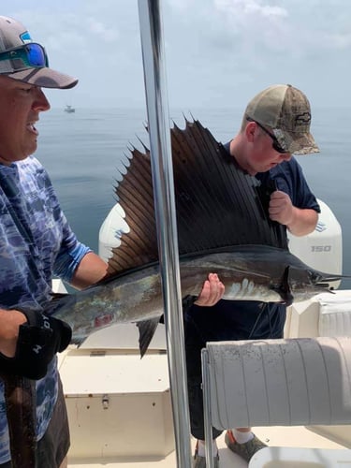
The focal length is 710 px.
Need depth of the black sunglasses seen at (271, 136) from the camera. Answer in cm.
216 cm
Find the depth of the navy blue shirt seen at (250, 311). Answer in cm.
231 cm
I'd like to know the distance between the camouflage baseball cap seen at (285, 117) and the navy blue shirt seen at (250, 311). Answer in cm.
64 cm
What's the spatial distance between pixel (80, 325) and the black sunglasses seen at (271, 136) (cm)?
82 cm
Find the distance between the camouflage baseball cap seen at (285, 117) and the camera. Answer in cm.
216 cm
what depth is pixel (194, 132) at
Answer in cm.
215 cm
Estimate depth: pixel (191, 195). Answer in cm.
219 cm
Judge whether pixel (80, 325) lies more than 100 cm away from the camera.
Yep
